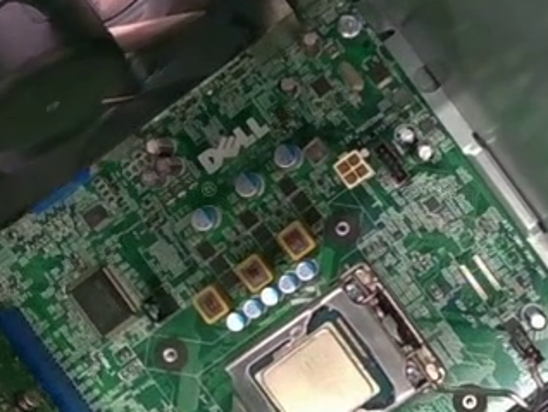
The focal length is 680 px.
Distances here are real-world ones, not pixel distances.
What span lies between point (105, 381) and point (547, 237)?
166mm

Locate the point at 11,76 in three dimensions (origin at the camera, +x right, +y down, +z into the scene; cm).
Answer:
(-4.8, -2.4, 13.4)

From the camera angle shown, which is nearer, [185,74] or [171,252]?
[185,74]

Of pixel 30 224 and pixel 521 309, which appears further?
pixel 30 224

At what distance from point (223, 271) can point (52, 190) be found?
0.226ft

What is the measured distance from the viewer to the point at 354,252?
0.239 meters

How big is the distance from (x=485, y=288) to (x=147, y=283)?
0.119 metres

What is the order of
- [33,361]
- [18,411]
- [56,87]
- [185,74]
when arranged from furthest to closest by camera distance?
[33,361] > [18,411] > [185,74] > [56,87]

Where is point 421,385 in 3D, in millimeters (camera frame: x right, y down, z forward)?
(51, 62, 233)

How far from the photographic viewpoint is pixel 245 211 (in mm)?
244

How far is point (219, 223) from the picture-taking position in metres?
0.246

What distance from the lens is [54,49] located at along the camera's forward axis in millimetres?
136

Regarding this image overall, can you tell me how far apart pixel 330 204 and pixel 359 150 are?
0.021 metres

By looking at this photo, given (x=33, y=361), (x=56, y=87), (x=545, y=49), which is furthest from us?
(x=33, y=361)

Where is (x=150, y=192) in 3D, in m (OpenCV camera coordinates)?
(-0.042, -0.005, 0.249)

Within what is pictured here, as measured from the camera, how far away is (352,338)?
235 millimetres

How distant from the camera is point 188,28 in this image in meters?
0.173

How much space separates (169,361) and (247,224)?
55 mm

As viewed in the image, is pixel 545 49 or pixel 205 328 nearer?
pixel 545 49

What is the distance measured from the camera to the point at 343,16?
0.775ft

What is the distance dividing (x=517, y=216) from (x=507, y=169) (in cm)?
1.8

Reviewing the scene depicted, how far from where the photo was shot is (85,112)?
0.536 ft

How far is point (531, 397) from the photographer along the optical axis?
0.752ft
